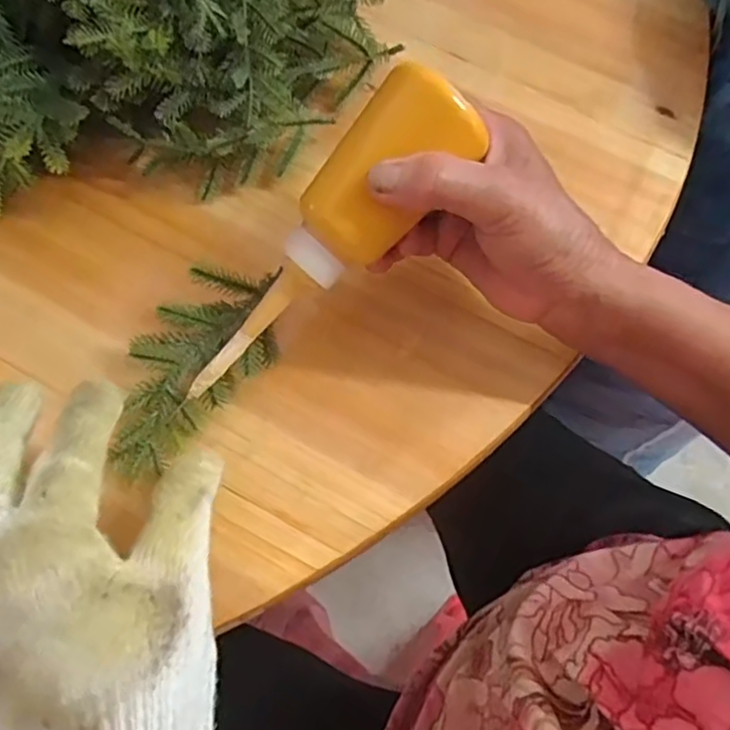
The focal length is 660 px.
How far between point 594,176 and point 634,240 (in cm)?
5.1

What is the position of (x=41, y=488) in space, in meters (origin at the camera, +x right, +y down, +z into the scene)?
(-0.116, 0.044, 0.236)

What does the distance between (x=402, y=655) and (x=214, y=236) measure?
0.801m

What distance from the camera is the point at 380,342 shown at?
349 mm

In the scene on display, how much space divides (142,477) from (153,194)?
0.167m

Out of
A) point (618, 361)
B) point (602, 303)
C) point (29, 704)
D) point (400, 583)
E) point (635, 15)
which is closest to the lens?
point (29, 704)

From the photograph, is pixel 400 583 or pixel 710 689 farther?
pixel 400 583

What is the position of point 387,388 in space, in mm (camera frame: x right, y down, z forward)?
(11, 12, 341)

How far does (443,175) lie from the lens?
0.883 feet

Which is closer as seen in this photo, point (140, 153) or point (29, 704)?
point (29, 704)

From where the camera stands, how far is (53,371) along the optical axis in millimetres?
329

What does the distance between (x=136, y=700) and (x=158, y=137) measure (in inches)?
11.25

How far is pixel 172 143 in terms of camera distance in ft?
1.203

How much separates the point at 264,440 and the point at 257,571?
0.062 m

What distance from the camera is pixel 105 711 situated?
220 millimetres

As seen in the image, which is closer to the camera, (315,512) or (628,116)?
(315,512)

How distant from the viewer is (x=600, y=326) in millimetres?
315

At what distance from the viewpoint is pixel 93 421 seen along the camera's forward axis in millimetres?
260

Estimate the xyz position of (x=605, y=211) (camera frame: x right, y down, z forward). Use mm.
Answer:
(147, -94, 405)

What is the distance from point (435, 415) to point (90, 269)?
20.0cm

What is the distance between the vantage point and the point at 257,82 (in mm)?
368

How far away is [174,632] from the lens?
0.778 ft

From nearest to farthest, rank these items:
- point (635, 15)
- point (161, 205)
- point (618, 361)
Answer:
point (618, 361) < point (161, 205) < point (635, 15)
